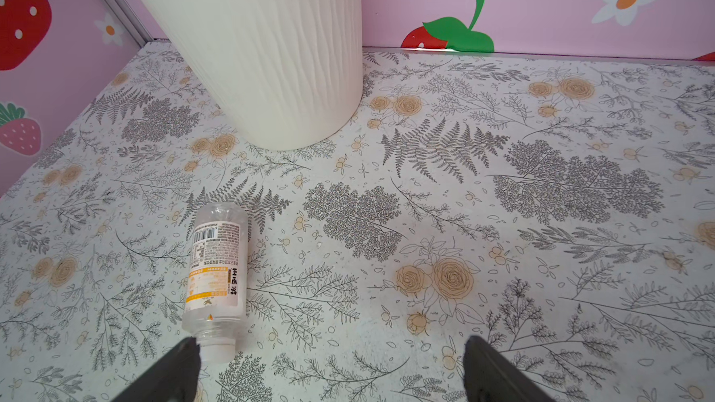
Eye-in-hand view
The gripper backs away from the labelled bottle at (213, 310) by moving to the right.
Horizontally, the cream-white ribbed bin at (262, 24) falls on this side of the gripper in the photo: left
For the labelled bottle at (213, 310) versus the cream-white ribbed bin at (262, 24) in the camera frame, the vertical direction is down.
